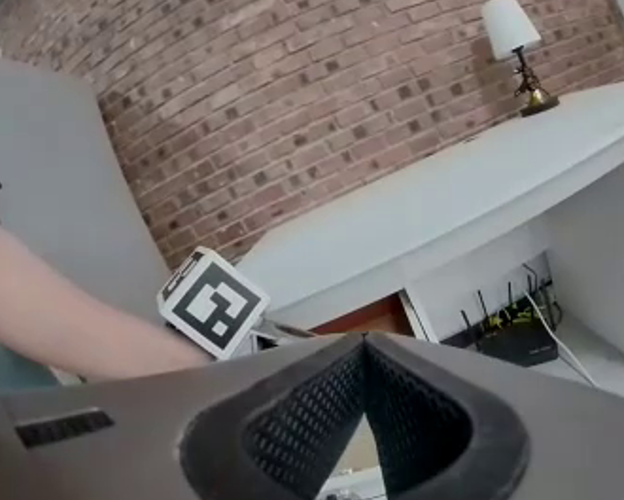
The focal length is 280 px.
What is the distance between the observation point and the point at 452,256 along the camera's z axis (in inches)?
16.16

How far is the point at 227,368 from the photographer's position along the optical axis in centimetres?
8.5

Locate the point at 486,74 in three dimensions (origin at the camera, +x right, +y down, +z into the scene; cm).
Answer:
(61.2, -60.9, 76.5)

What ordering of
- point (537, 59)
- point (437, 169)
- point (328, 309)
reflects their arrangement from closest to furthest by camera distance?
point (328, 309), point (437, 169), point (537, 59)

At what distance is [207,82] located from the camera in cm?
86.6

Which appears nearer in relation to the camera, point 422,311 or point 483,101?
point 422,311

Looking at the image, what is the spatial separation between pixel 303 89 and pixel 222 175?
15.83 inches

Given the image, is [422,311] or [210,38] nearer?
[422,311]

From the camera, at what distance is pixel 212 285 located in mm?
237

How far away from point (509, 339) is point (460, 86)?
939 mm

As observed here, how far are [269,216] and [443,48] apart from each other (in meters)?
0.856

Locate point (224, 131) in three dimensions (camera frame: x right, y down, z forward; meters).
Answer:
(-0.310, -0.389, 0.917)

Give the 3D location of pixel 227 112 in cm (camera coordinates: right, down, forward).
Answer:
(-29.9, -45.0, 89.5)

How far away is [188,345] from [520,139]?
0.729m

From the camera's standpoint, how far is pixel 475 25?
708 mm

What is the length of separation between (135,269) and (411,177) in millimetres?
880

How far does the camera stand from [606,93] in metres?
0.459

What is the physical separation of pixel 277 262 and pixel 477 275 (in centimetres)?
70.3

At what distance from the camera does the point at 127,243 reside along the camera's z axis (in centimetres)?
87.2

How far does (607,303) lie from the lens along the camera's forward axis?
59.6cm

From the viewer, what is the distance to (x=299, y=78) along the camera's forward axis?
2.748 ft

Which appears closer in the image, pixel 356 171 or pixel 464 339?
pixel 356 171

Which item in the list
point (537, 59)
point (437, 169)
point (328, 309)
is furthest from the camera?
point (537, 59)
